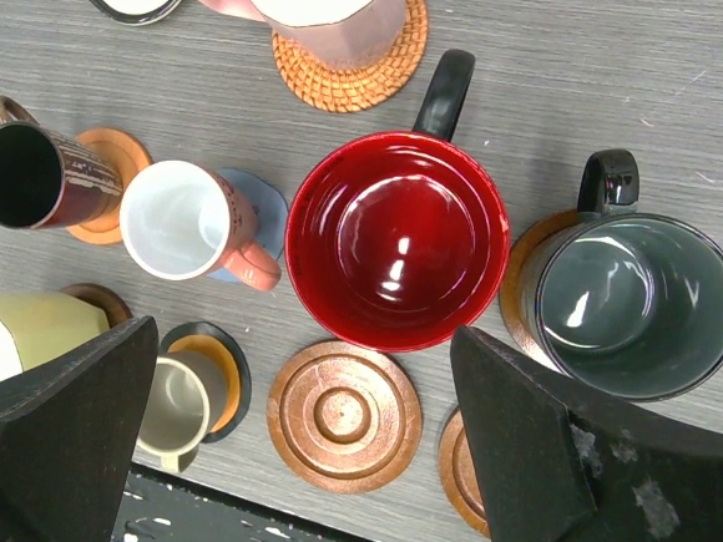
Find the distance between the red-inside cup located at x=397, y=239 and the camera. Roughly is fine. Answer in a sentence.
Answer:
The red-inside cup located at x=397, y=239 lies at roughly 36 cm from the camera.
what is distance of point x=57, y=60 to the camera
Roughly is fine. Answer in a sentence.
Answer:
In this image, the depth of point x=57, y=60 is roughly 40 cm.
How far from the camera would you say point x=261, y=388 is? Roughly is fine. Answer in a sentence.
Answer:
In this image, the depth of point x=261, y=388 is roughly 39 cm.
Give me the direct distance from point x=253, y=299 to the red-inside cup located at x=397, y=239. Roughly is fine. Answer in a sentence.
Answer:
The red-inside cup located at x=397, y=239 lies at a distance from point x=253, y=299 of about 12 cm.
